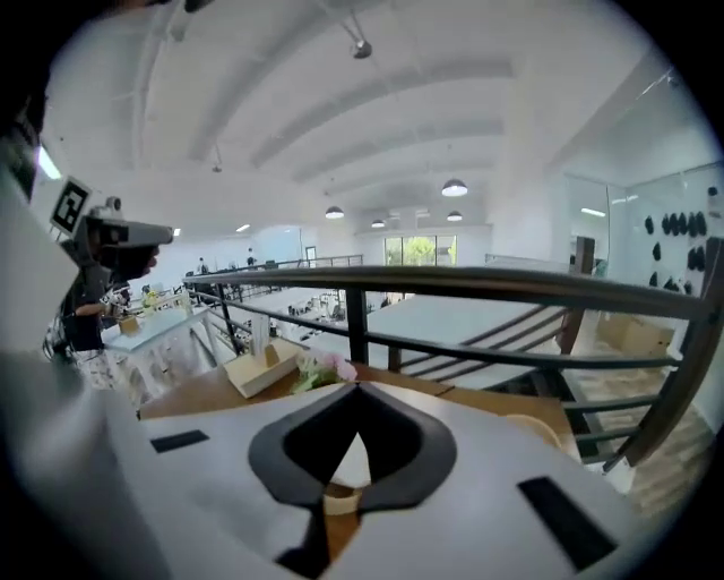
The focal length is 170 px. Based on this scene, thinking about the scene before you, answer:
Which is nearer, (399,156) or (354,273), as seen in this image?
(354,273)

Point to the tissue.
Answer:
(353, 462)

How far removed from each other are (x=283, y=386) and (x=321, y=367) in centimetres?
13.3

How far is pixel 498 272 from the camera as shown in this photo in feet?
1.09

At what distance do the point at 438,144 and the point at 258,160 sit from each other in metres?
3.71

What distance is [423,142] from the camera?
2581 mm

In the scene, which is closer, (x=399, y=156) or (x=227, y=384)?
(x=227, y=384)

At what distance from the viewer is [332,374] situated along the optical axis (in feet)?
1.32

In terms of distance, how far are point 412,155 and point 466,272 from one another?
13.309 ft

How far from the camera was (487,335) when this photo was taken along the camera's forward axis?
55.86 inches

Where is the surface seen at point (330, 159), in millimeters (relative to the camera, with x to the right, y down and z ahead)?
(-698, -2961, 3170)

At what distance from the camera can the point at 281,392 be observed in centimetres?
39.2

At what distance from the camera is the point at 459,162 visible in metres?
3.03

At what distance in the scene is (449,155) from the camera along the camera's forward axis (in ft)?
9.44

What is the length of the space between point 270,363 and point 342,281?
319 millimetres

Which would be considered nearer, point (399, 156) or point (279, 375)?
point (279, 375)

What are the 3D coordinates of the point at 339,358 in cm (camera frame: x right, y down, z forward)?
(-6.0, 17.1, 43.4)

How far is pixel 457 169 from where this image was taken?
3280mm
